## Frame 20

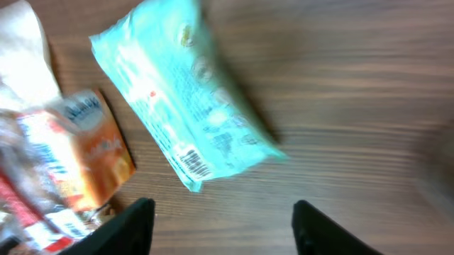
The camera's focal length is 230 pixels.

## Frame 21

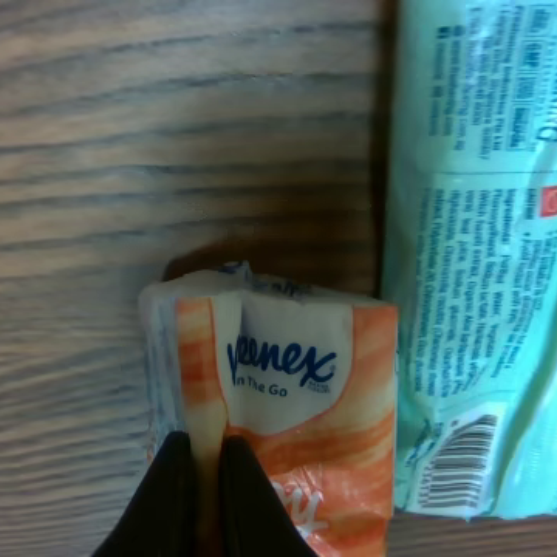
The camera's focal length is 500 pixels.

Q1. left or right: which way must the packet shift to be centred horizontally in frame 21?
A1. left

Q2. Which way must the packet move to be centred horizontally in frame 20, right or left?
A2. right

